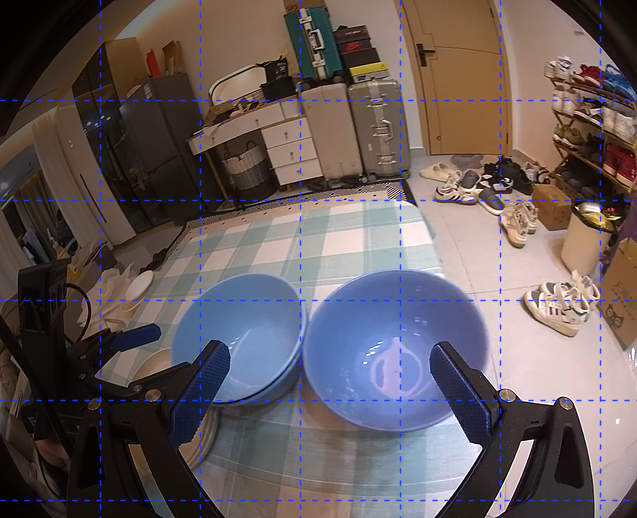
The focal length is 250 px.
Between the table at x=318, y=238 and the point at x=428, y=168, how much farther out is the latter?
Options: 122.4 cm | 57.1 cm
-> 122.4 cm
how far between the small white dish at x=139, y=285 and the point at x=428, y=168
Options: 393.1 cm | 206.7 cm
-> 206.7 cm
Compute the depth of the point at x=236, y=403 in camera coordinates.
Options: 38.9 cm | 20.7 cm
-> 20.7 cm
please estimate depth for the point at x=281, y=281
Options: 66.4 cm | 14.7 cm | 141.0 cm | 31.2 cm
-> 31.2 cm
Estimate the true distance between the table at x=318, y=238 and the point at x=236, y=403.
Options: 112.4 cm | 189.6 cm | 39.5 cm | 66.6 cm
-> 39.5 cm
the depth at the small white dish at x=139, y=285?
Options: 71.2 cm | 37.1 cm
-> 71.2 cm
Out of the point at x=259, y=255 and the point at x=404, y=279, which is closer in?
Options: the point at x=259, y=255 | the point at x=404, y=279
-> the point at x=404, y=279
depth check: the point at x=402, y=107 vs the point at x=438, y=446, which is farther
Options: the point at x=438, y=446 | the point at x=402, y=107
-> the point at x=402, y=107
